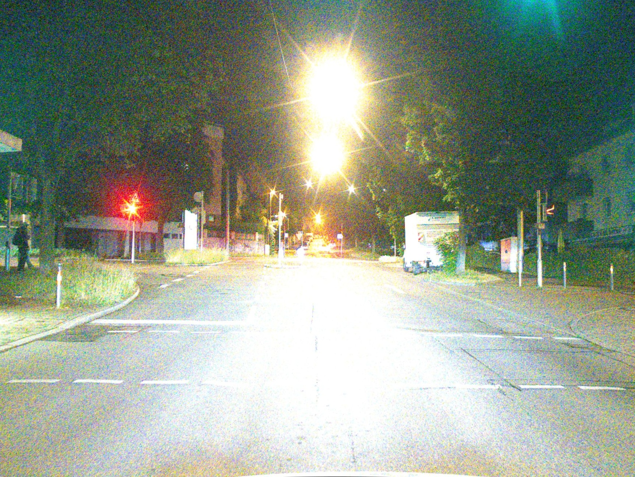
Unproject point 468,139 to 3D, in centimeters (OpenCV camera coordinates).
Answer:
(604, -377, 2539)

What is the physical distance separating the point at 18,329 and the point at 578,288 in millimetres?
17627

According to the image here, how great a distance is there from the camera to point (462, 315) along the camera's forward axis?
560 inches

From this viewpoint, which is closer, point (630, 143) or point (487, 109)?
point (487, 109)

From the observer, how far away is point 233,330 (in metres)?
11.3

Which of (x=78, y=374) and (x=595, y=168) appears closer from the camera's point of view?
(x=78, y=374)

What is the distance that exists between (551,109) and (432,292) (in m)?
9.45

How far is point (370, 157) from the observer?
148 feet

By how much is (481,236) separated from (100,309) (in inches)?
2002

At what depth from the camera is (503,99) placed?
2425cm

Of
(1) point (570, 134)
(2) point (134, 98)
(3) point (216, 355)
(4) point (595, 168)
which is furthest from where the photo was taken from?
(4) point (595, 168)

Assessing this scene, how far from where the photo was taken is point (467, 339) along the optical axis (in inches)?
413

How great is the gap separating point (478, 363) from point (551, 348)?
6.67ft

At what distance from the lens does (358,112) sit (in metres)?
43.7

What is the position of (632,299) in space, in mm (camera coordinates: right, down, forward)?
(8737, 1606, 17575)

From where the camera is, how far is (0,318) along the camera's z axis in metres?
11.9

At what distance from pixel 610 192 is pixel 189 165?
30613 mm

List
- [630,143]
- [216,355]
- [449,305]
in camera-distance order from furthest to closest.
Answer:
1. [630,143]
2. [449,305]
3. [216,355]

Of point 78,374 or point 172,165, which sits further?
point 172,165

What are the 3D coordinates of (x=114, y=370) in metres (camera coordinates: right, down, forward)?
(-2.45, 1.52, 7.83)

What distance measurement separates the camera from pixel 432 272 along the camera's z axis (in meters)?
29.8

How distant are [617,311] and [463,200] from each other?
12.8m

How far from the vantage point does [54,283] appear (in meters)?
15.4
